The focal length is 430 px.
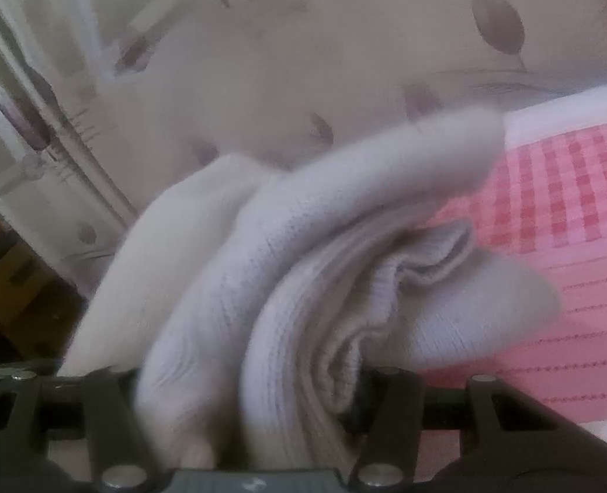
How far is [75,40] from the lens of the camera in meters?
0.600

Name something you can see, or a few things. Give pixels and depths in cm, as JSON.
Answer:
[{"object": "curtain", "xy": [316, 1], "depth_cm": 45.4}, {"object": "garment", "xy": [305, 275], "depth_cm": 9.8}]

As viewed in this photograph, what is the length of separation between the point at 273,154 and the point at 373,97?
0.199 metres

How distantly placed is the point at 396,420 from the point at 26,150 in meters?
1.152

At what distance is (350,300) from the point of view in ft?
0.351

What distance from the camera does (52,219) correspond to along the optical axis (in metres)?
1.001

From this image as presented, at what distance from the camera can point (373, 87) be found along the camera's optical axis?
51.1 cm

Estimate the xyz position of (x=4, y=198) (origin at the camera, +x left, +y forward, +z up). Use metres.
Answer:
(0.763, 0.927, 0.125)

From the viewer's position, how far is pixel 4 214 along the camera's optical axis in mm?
926

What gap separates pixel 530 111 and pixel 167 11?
19.62 inches

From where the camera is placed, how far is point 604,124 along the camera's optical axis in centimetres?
32.5

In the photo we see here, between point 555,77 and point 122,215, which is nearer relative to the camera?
point 555,77

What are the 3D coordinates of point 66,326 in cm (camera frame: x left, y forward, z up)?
(62.1, 101.7, -21.7)

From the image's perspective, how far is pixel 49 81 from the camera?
62.1 cm

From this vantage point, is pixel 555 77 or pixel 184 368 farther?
pixel 555 77

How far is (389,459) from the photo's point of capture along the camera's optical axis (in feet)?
0.209

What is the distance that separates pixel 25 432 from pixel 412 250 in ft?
0.318

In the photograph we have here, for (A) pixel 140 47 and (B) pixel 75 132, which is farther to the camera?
(B) pixel 75 132
